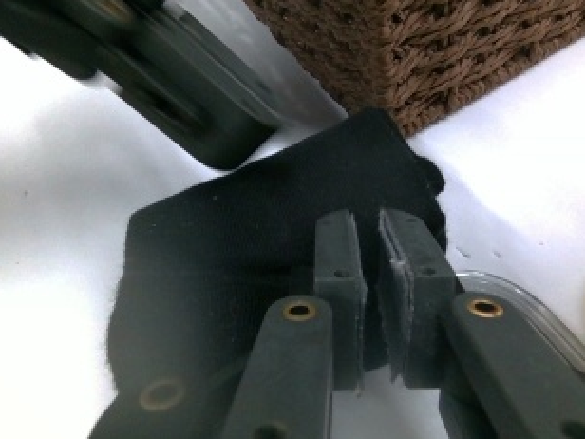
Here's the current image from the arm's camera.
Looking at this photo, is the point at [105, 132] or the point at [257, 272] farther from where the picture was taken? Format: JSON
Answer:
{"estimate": "point at [105, 132]"}
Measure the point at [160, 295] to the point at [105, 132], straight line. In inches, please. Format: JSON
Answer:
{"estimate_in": 4.8}
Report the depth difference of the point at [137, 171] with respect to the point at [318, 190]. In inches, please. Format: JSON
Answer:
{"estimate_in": 3.1}
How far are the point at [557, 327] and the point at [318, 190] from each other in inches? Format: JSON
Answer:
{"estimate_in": 3.2}
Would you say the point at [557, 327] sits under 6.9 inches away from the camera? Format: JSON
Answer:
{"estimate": true}
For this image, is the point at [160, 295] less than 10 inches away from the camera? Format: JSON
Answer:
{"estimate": true}
